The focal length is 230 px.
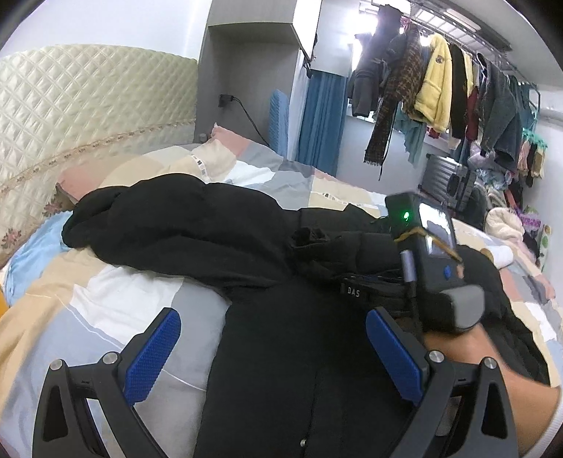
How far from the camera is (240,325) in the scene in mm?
225

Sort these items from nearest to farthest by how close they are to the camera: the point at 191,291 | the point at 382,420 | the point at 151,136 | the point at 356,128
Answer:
1. the point at 382,420
2. the point at 191,291
3. the point at 151,136
4. the point at 356,128

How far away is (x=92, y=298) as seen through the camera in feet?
0.71

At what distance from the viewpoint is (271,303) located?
25.5 cm

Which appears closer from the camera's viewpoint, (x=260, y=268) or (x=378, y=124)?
(x=260, y=268)

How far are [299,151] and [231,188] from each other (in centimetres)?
192.4

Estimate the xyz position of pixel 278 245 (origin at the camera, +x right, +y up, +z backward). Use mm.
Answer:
(-4, -24, -328)

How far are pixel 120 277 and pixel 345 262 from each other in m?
0.32

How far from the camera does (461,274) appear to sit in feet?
0.42

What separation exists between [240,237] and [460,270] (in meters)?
0.26

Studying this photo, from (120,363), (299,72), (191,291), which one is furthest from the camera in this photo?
(299,72)

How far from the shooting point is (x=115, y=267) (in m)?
0.28

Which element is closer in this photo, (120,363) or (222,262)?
(120,363)

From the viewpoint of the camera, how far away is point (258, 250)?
0.31 meters

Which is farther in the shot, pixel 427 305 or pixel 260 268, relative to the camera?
pixel 260 268

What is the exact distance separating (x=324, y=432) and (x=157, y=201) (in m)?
0.35

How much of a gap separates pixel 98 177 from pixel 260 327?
529 mm

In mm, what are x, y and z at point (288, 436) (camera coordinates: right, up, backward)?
(7, -161, -120)

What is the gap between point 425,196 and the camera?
1.96 m

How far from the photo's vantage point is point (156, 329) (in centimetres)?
8.1

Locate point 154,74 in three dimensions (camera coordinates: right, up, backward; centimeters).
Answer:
(-47.8, 60.9, -61.6)

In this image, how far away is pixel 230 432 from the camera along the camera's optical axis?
116 millimetres

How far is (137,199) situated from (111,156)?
0.44 metres
